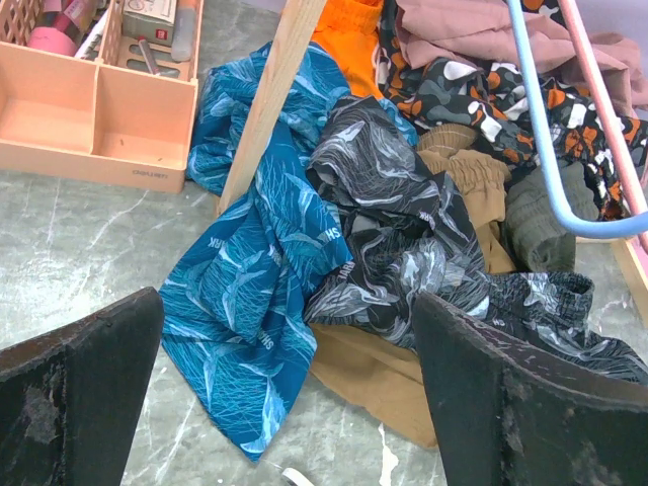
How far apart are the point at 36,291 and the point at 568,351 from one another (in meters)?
0.49

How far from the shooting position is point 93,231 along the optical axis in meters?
0.39

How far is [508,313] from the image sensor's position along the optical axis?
1.394 feet

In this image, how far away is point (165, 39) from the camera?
19.59 inches

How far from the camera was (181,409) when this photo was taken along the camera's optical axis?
0.35 meters

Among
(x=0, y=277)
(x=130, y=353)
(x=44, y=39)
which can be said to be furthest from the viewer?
(x=44, y=39)

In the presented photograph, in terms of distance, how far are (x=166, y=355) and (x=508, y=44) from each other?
20.97 inches

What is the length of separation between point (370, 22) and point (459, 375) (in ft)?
1.86

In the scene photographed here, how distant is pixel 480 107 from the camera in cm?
50.5

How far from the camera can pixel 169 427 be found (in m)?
0.34

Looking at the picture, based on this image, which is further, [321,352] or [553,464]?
[321,352]

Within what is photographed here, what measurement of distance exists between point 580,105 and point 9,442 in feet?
1.90

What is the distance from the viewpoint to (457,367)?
0.11 m

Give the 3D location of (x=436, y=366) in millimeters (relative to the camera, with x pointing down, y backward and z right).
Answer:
(34, -122, 31)

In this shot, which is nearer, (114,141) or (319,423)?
(319,423)

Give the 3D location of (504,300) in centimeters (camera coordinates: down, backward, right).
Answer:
(5.5, -42.9, 17.4)

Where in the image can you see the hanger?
(533, 111)

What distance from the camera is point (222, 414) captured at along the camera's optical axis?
0.35 m
